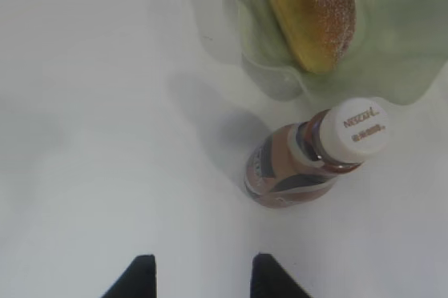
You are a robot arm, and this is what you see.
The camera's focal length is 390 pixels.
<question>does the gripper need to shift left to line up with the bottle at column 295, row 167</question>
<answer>no</answer>
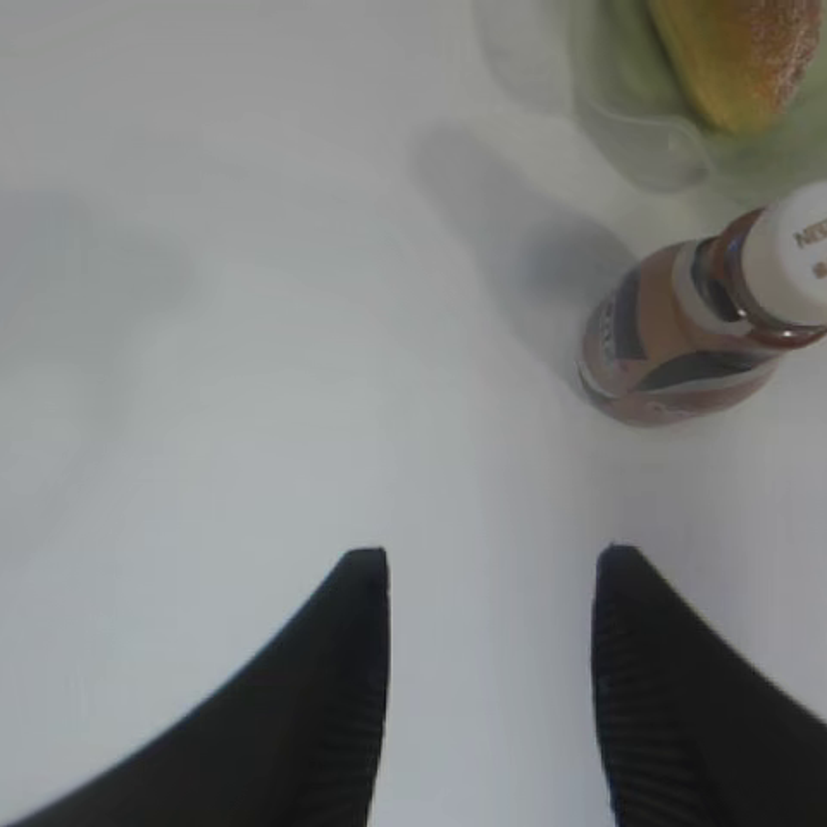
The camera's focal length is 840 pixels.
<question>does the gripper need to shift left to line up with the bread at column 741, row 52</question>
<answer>no</answer>
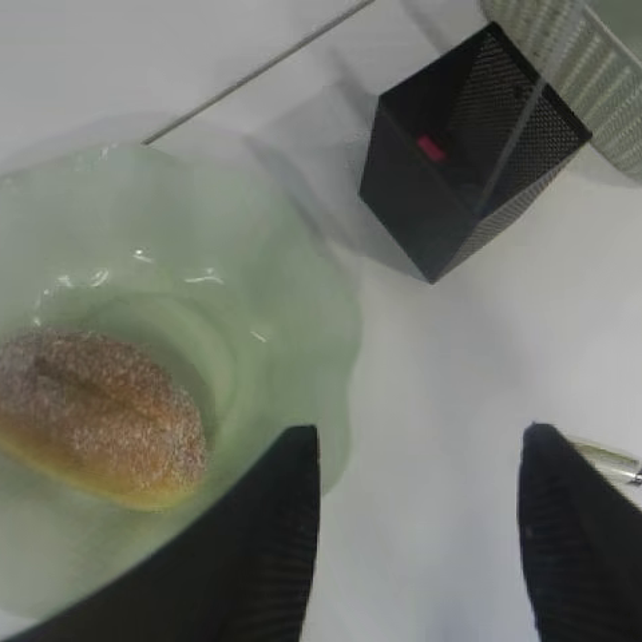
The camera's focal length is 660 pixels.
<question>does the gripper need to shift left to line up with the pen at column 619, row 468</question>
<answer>no</answer>
